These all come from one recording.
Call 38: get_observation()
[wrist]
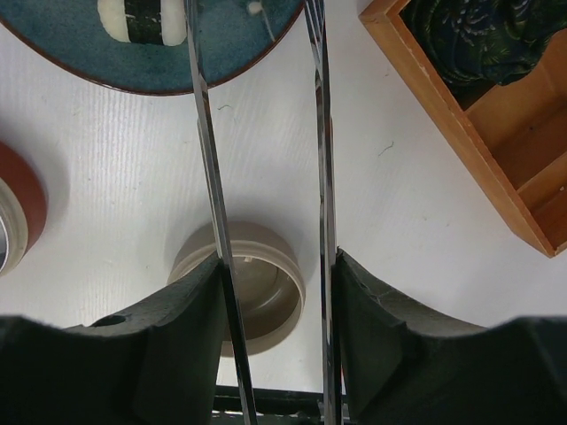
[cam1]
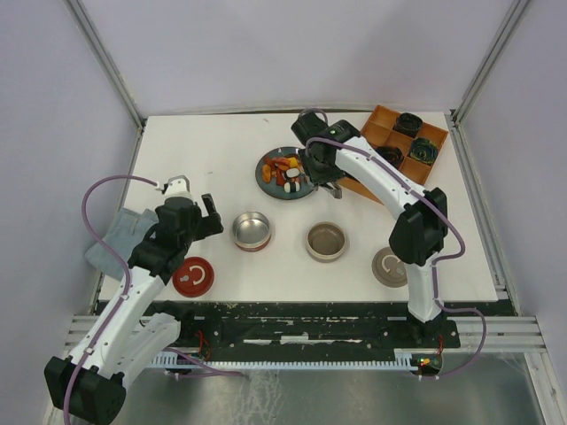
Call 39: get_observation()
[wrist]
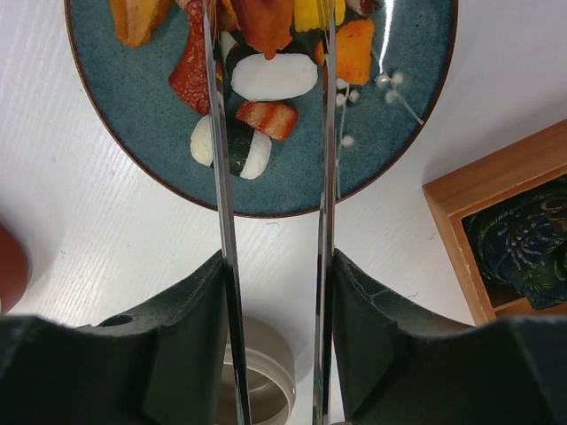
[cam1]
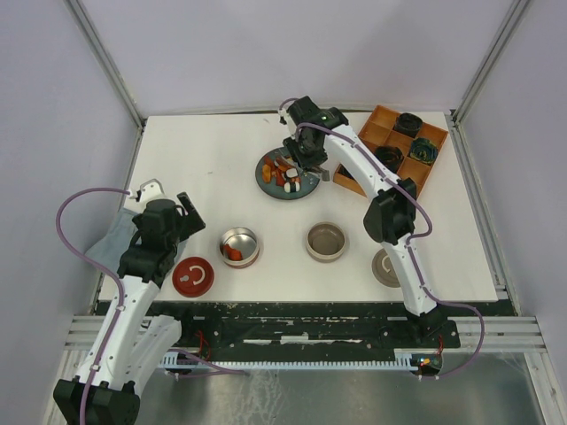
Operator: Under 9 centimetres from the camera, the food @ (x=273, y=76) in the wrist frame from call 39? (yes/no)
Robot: No.
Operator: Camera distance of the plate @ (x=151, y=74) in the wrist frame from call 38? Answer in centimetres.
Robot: 22.1 centimetres.
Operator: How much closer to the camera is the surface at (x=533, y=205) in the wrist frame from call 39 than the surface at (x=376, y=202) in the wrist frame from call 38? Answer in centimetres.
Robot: 10.4 centimetres.
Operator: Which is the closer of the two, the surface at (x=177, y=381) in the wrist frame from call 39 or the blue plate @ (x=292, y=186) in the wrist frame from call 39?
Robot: The surface at (x=177, y=381) in the wrist frame from call 39.
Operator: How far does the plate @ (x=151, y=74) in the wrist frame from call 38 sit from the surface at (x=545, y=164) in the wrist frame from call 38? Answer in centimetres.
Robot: 29.1 centimetres.
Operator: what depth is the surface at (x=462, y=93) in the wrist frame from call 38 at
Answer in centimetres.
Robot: 23.6 centimetres.
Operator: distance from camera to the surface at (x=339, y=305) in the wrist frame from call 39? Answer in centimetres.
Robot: 10.4 centimetres.
